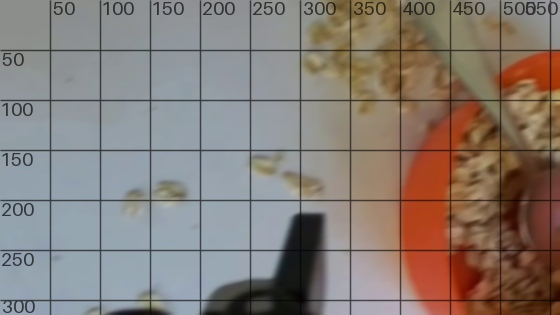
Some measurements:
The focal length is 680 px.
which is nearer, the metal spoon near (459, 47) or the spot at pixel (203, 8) metal spoon near (459, 47)
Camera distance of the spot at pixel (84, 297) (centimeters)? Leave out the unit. 21.2
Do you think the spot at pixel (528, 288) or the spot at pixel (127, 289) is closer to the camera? spot at pixel (127, 289)
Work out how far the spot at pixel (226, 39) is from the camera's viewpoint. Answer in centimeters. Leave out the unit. 23.4
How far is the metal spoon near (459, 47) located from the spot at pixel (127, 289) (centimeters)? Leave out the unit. 12.4
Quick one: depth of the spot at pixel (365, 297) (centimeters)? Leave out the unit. 24.2
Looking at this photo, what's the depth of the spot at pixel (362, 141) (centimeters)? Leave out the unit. 24.7
